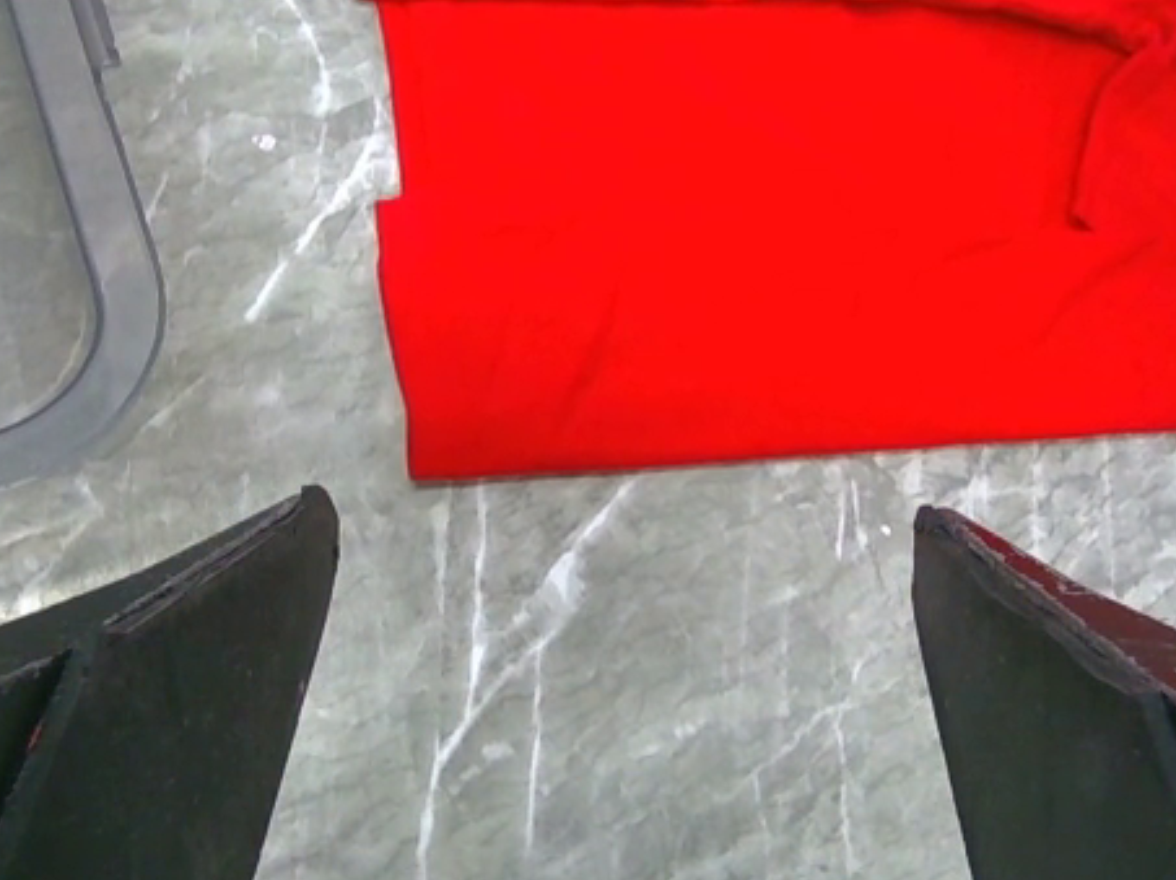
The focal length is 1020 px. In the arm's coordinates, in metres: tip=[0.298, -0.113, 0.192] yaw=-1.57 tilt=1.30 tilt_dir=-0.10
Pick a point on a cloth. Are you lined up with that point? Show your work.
Cloth: pixel (800, 151)
Spot straight below the gripper: (457, 680)
Gap right in the picture ≈ 0.117 m
Gap up in the picture ≈ 0.211 m
Picture right, in the arm's axes = (cos(yaw), sin(yaw)) = (cos(-1.57), sin(-1.57)) = (0.001, -1.000)
Picture up, in the arm's axes = (-sin(yaw), cos(yaw)) = (1.000, 0.001)
Move = gap right × picture right + gap up × picture up = 0.117 × (0.001, -1.000) + 0.211 × (1.000, 0.001) = (0.211, -0.117) m
New position = tip + move = (0.298, -0.113) + (0.211, -0.117) = (0.509, -0.230) m
Length of the move = √(0.211² + (-0.117)²) = 0.241 m
Lined up (within 0.02 m)? 0.241 ≥ 0.02, so no
